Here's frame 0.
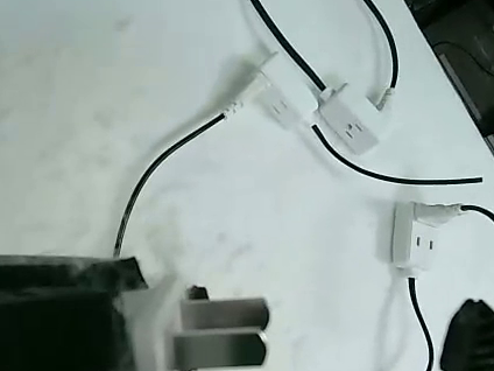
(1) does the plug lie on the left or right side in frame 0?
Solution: right
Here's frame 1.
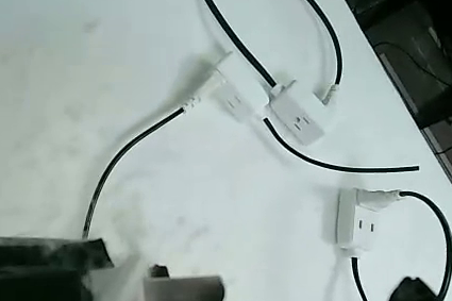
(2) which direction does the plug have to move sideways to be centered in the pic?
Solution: left
